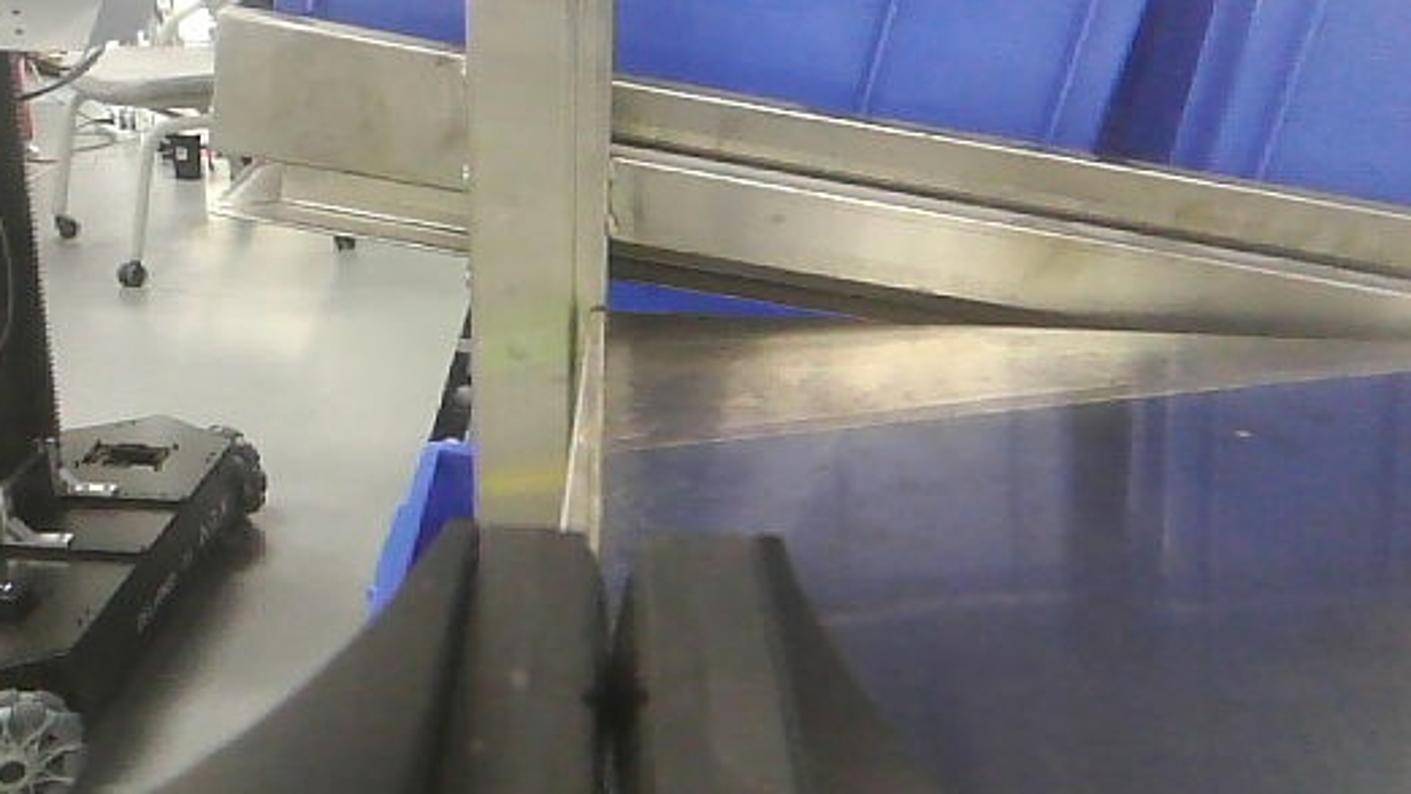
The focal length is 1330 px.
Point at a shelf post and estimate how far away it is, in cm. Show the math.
Location: (540, 123)
Endpoints: (469, 128), (608, 128)
Size in the image = 608 - 469 = 139 px
True size ≈ 6.1 cm
Depth = focal length × true size / size in the image = 1330 × 6.1 / 139 = 58.4 cm
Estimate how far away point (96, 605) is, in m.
1.57
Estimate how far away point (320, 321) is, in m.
2.62
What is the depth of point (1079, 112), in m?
0.69
